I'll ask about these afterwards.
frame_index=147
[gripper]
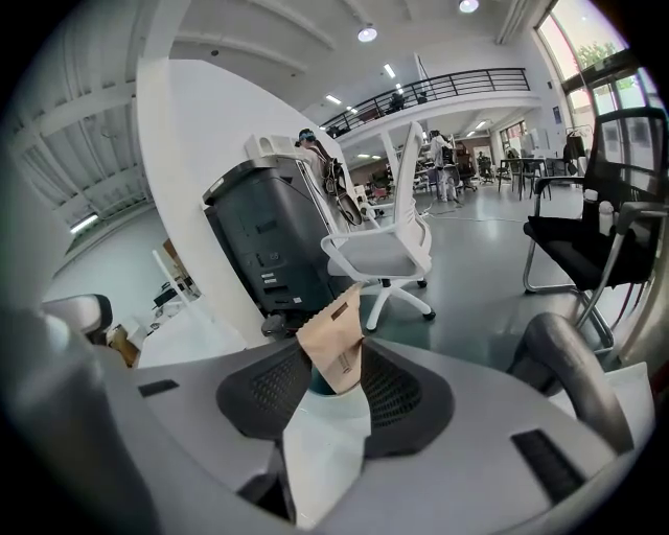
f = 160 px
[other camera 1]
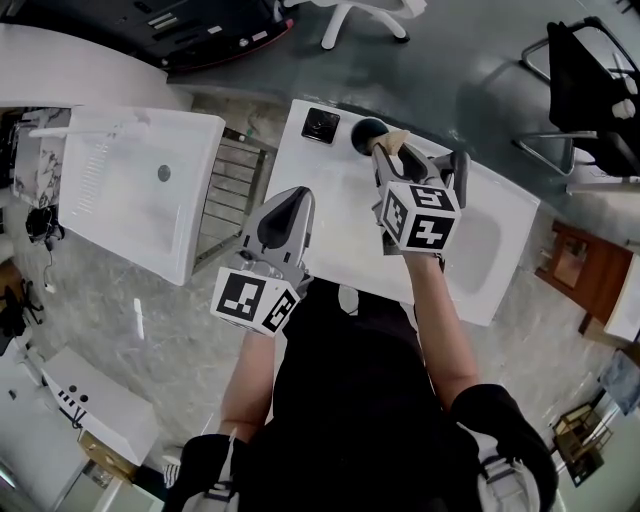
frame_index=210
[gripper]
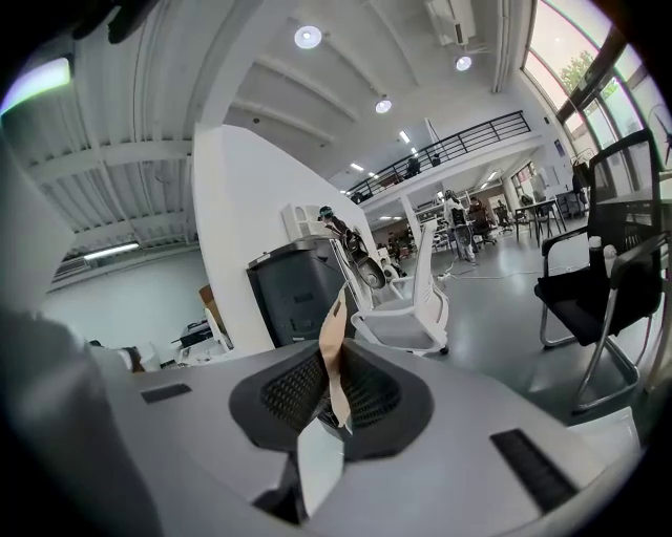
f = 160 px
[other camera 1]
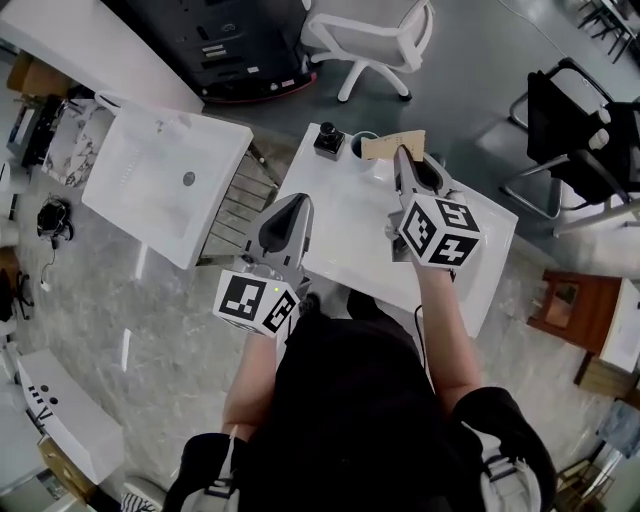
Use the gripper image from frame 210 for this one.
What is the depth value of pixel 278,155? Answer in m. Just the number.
2.49
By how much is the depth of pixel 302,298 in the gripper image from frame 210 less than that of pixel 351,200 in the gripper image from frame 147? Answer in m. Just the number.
1.02
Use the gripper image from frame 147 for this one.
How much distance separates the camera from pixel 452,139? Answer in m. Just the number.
3.06
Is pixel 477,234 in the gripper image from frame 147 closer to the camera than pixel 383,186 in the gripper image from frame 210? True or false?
true
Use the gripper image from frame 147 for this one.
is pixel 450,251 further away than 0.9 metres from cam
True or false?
true
